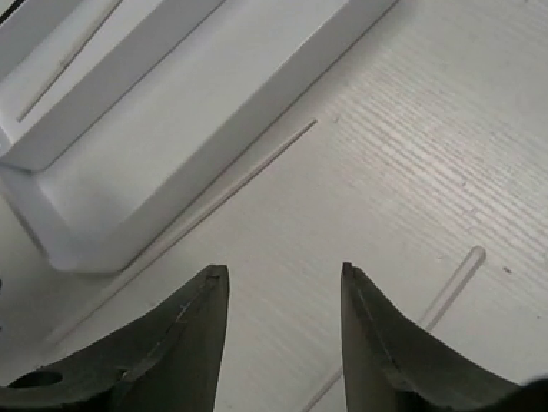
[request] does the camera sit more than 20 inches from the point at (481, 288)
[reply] No.
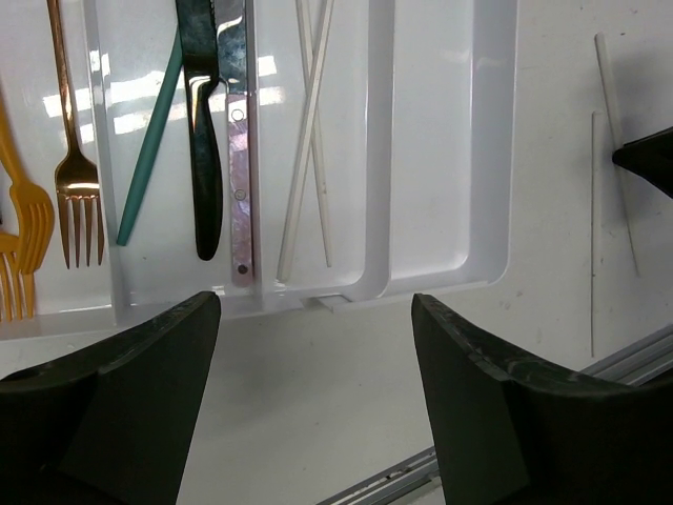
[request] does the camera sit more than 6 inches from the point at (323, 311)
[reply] Yes.
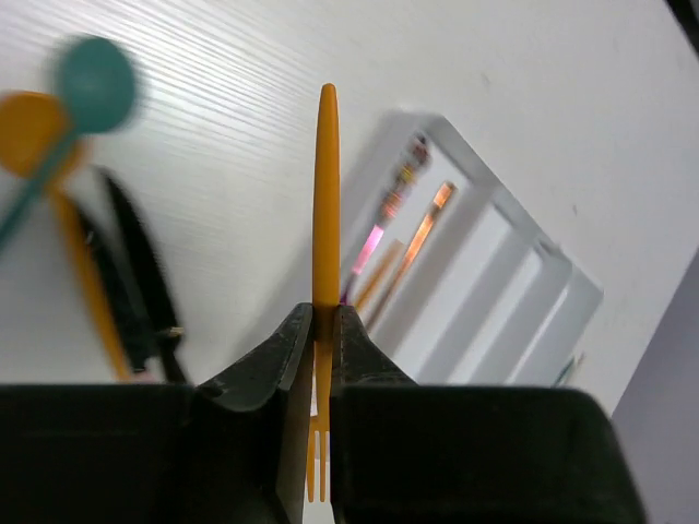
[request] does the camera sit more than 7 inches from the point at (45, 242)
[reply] Yes.
